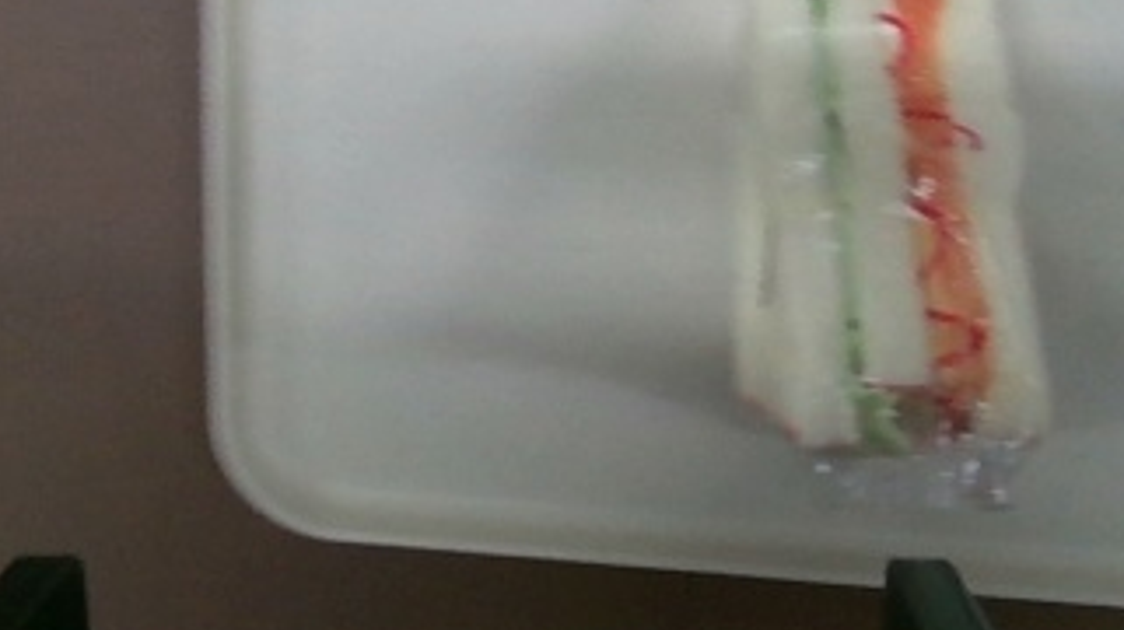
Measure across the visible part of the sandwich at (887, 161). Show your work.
Actual size ≈ 7.0 cm
Opposite edges: (736, 179), (1021, 146)
Apparent size = √((1021 − 736)² + (179 − 146)²) = 287 px
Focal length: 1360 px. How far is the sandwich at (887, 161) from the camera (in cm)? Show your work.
Distance = focal length × actual size / apparent size = 1360 × 7.0 / 287 = 33.2 cm
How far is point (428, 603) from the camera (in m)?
0.38
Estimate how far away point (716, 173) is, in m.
0.34
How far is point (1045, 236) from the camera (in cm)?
34.0
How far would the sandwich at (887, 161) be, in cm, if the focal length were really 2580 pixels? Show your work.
Distance = focal length × actual size / apparent size = 2580 × 7.0 / 287 = 62.9 cm
